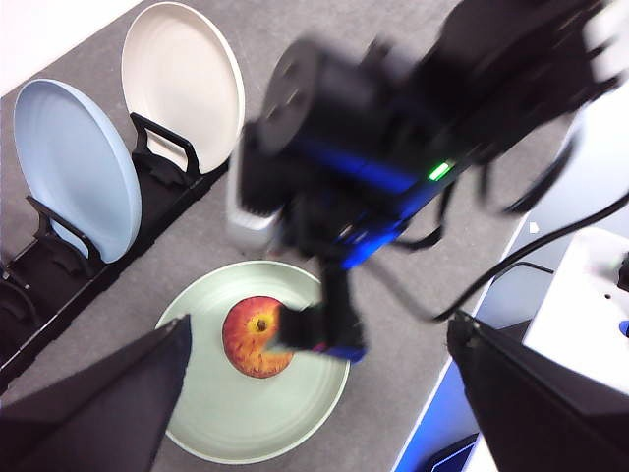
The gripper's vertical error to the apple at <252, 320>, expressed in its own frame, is 0.144 m down.
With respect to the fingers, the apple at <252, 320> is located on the left.
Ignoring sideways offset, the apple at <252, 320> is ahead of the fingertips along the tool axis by 0.243 m.
